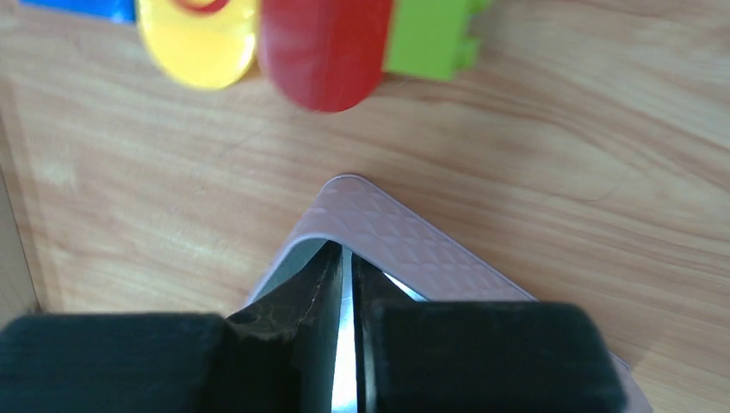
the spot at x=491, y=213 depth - 152mm
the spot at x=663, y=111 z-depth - 126mm
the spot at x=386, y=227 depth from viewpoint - 139mm
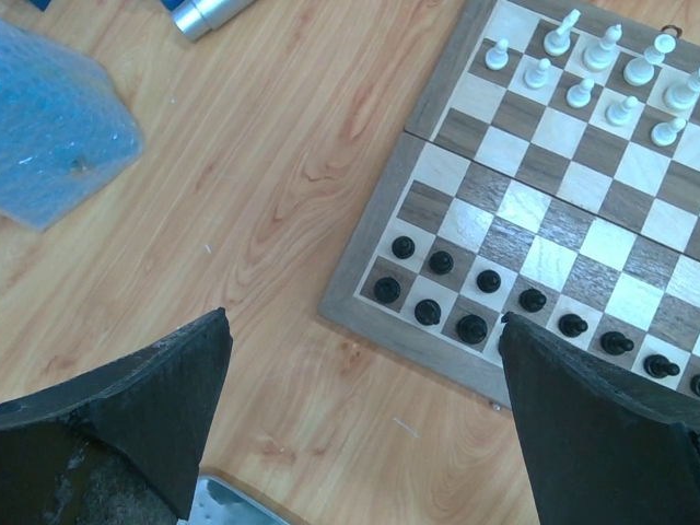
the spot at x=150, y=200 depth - 380mm
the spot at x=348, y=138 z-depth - 368mm
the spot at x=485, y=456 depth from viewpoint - 328mm
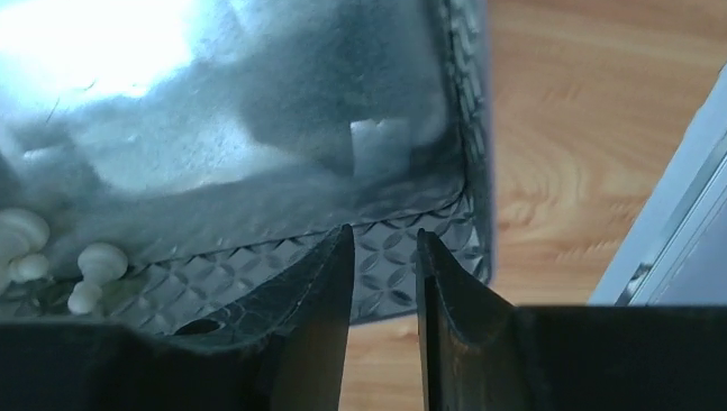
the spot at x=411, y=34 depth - 140mm
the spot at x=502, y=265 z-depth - 206mm
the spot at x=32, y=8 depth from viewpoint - 134mm
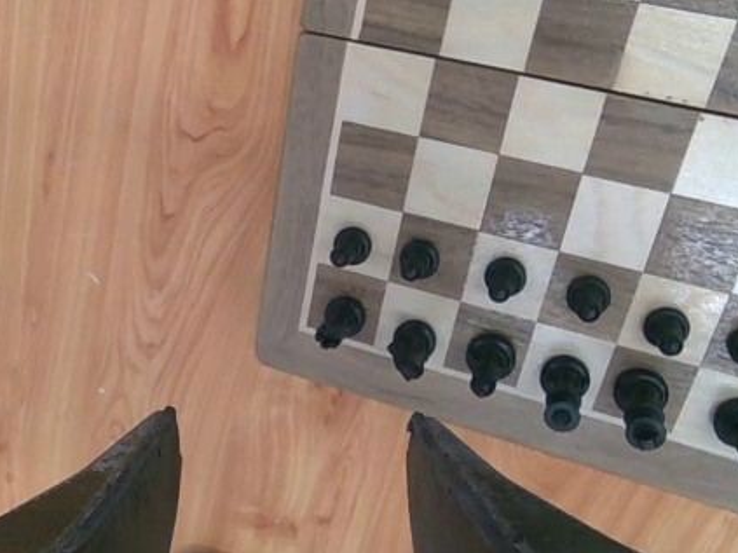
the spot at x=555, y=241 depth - 293mm
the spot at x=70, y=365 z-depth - 401mm
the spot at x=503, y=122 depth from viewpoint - 286mm
